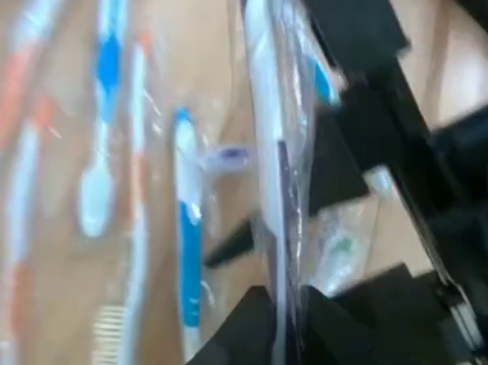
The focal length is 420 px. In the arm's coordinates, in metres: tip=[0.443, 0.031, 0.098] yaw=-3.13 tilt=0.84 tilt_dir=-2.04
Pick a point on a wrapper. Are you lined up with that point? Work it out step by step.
Wrapper: at (281, 293)
Where the gripper would land if lowered straight down: (171, 338)
Offset right in the image ≈ -0.008 m (as if seen from straight overhead; perspective puts the point's pixel right of the landing spot)
Offset up in the image ≈ -0.002 m
Image right, in the arm's axes = (cos(yaw), sin(yaw)) = (cos(-3.13), sin(-3.13)) = (-1.000, -0.012)
Image up, in the arm's axes = (-sin(yaw), cos(yaw)) = (0.012, -1.000)
Move = offset right × image right + offset up × image up = -0.008 × (-1.000, -0.012) + (-0.002) × (0.012, -1.000) = (0.008, 0.002) m
Target = tip + move = (0.443, 0.031) + (0.008, 0.002) = (0.451, 0.033) m
Distance to move = √(0.008² + 0.002²) = 0.008 m
Lined up (within 0.02 m)? 0.008 < 0.02, so yes
